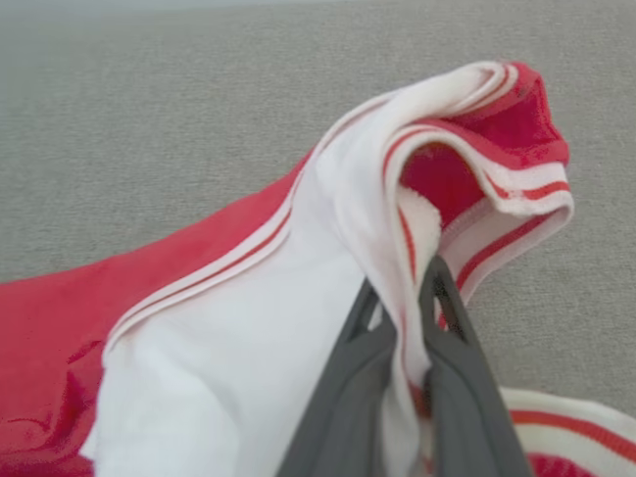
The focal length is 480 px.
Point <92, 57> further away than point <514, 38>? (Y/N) Y.
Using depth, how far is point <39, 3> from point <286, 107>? roughly 488 millimeters
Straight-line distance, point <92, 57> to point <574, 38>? Best guess: 334 millimeters.
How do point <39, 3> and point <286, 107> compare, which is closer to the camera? I'd say point <286, 107>.
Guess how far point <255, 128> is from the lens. Looks like 296 millimeters.
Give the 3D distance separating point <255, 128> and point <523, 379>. 203 millimeters or so.
